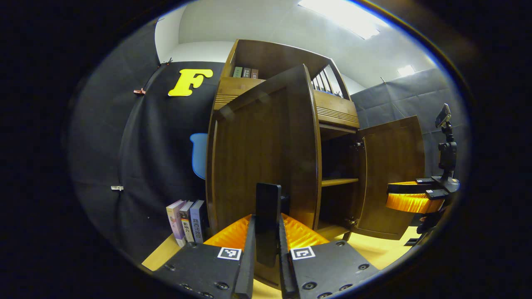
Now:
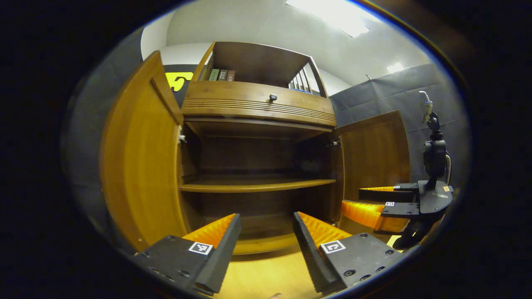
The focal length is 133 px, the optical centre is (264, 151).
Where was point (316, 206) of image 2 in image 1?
[336, 205]
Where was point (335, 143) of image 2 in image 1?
[358, 143]
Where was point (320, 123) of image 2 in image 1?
[345, 125]
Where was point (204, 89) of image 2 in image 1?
[236, 86]
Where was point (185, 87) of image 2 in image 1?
[207, 84]
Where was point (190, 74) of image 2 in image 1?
[209, 72]
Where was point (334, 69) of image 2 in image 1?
[347, 70]
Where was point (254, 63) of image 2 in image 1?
[276, 63]
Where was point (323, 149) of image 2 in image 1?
[347, 149]
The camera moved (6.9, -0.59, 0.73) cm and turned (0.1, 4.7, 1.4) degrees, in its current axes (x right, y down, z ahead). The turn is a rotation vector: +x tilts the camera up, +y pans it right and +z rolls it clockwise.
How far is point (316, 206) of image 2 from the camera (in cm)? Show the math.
Match in image 1: (336, 205)
Lens distortion: too large to triangulate
Depth by eye ≈ 56.3 cm
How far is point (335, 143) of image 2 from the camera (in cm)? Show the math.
Match in image 1: (358, 143)
Lens distortion: too large to triangulate
Depth by eye ≈ 45.9 cm
